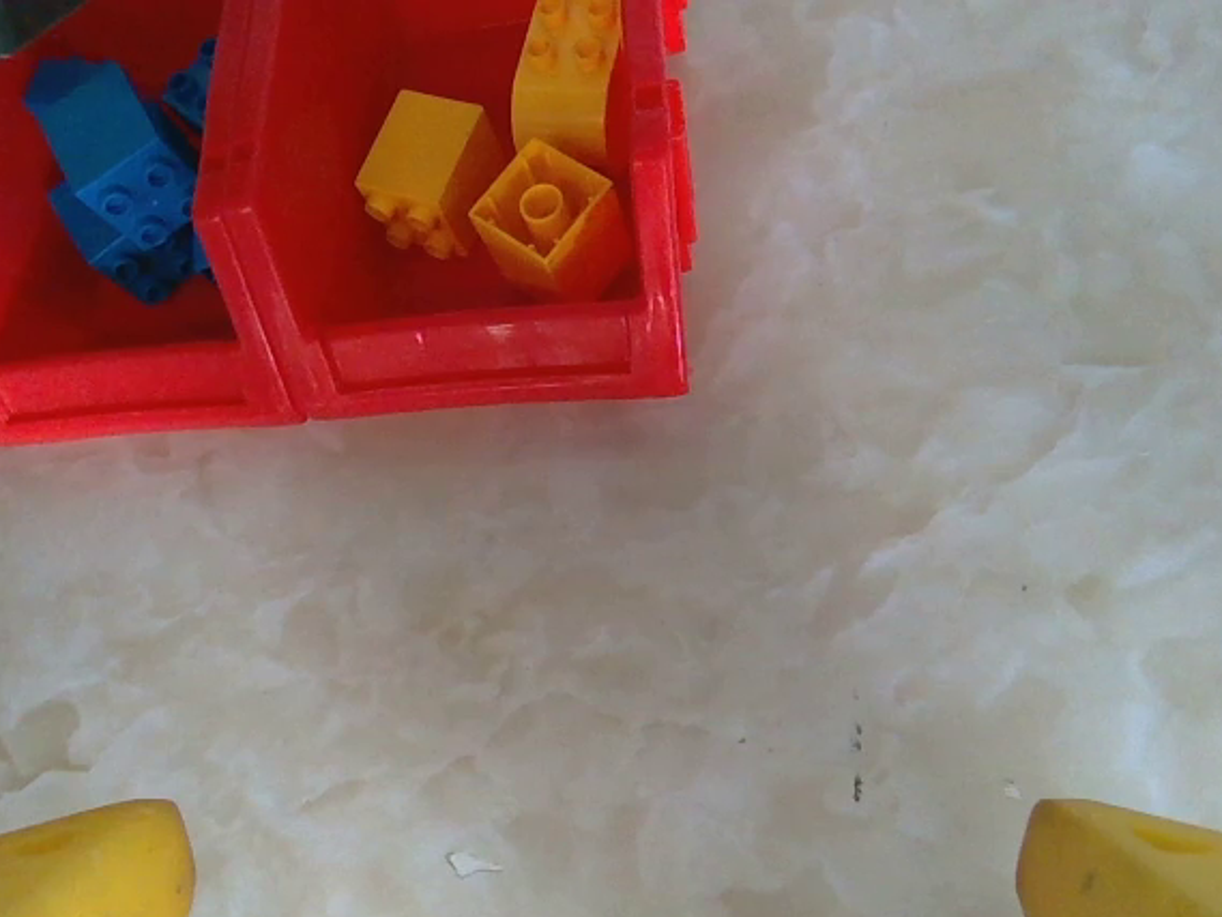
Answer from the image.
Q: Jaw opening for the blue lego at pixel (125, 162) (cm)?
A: Looks like 3.7 cm.
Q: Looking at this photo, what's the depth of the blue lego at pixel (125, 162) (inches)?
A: About 10.1 in.
